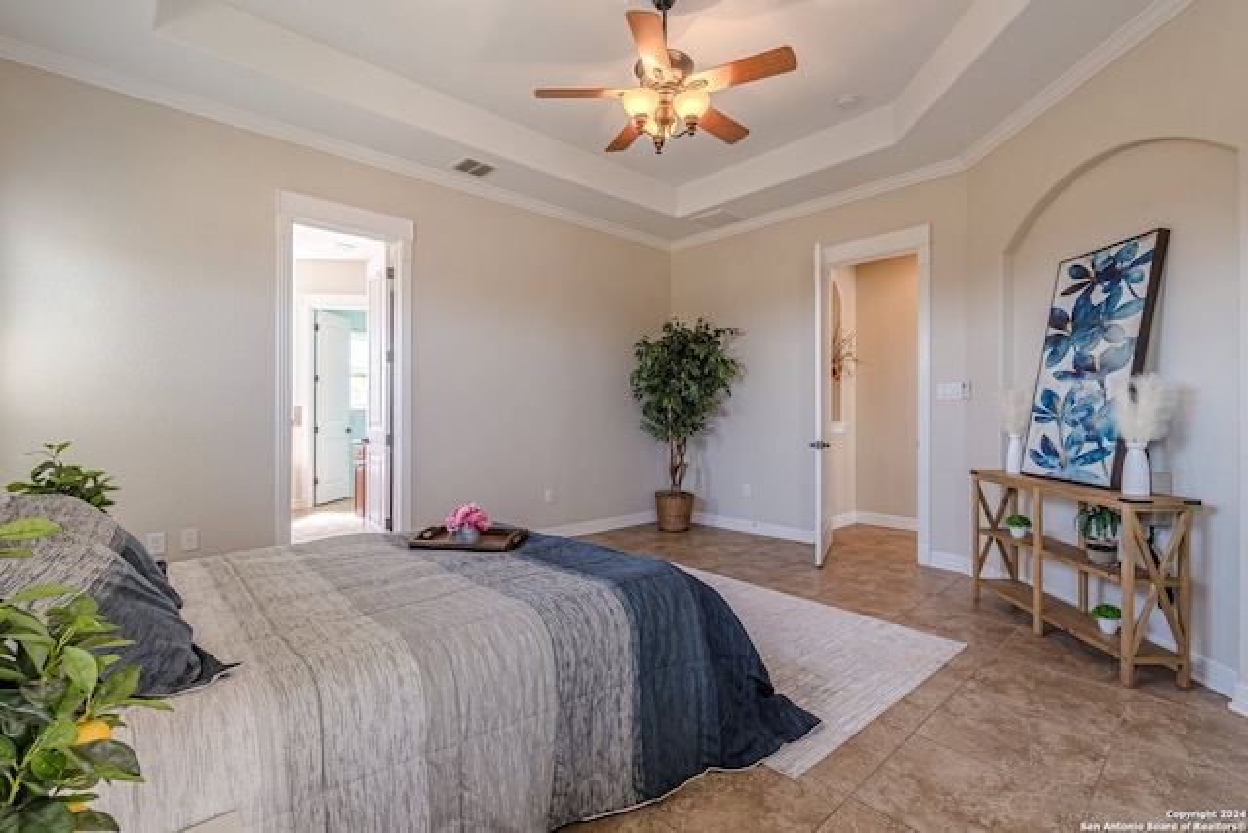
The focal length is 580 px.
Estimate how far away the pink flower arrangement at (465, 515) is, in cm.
231.6
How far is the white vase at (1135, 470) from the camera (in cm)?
243.2
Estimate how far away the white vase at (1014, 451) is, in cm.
335.2
